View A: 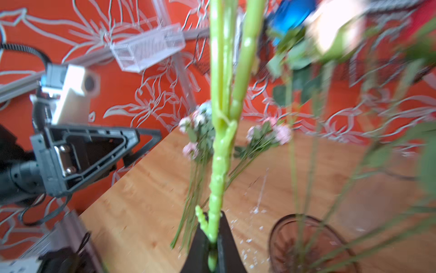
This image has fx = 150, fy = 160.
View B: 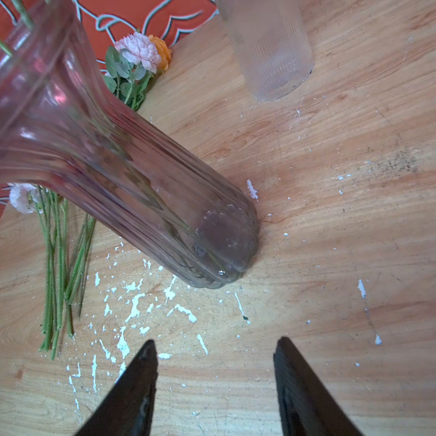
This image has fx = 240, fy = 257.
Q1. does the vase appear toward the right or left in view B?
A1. left

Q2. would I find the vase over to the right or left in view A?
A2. right

